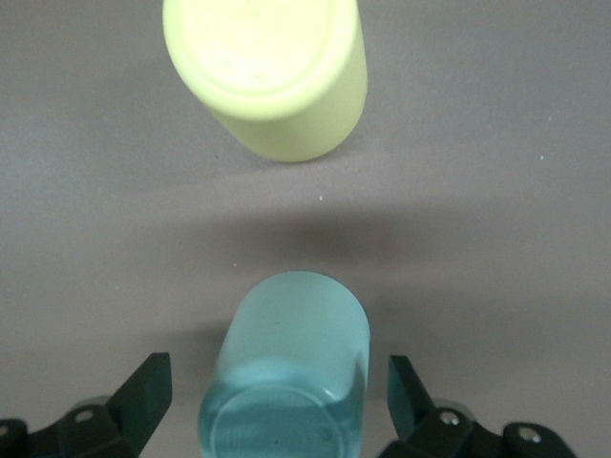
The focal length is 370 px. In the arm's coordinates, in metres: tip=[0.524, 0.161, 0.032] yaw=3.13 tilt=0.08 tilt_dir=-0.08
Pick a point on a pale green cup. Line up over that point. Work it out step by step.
Pale green cup: pixel (277, 72)
Spot straight below the gripper: (283, 364)
Error right in the picture ≈ 0.008 m
Error up in the picture ≈ 0.110 m
Picture right, in the arm's axes = (cos(yaw), sin(yaw)) = (cos(3.13), sin(3.13)) = (-1.000, 0.012)
Picture up, in the arm's axes = (-sin(yaw), cos(yaw)) = (-0.012, -1.000)
Move = error right * picture right + error up * picture up = 0.008 * (-1.000, 0.012) + 0.110 * (-0.012, -1.000) = (-0.009, -0.110) m
Goal = tip + move = (0.524, 0.161) + (-0.009, -0.110) = (0.515, 0.051) m
Distance to move = sqrt((-0.009)^2 + (-0.110)^2) = 0.110 m
Lined up to begin with (within 0.02 m)? 0.110 >= 0.02, so no
